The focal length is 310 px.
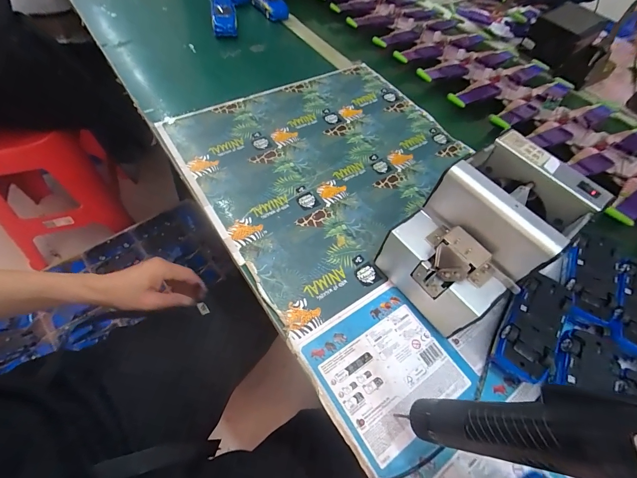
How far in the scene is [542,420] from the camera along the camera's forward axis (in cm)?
18.1

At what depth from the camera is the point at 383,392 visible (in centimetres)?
32.4

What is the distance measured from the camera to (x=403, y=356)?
0.346 m

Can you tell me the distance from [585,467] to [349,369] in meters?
0.206

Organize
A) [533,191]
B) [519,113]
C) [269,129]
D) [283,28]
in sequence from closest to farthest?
[533,191] < [269,129] < [519,113] < [283,28]

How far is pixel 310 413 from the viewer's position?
1.847 ft

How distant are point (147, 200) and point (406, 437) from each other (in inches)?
58.79

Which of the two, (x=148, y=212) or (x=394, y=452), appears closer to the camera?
(x=394, y=452)

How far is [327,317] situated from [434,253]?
142 millimetres

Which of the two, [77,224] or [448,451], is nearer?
[448,451]

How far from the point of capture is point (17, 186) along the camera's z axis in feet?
3.782

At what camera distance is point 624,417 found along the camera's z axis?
150 mm

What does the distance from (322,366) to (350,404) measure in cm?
4.6

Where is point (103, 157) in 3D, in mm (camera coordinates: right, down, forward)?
(-864, -330, 1229)

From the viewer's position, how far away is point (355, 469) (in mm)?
450

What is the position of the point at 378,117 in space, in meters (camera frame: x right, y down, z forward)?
(0.116, -0.232, 0.585)

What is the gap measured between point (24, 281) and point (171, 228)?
655 millimetres

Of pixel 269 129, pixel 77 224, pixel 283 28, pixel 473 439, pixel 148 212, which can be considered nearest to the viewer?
pixel 473 439

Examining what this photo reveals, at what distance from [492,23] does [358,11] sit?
0.357m

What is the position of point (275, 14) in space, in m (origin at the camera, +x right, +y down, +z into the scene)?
(-0.107, -0.564, 0.766)

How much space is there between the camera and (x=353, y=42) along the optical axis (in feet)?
2.674

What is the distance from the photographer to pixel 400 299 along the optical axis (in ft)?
1.256

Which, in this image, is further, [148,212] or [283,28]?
[148,212]
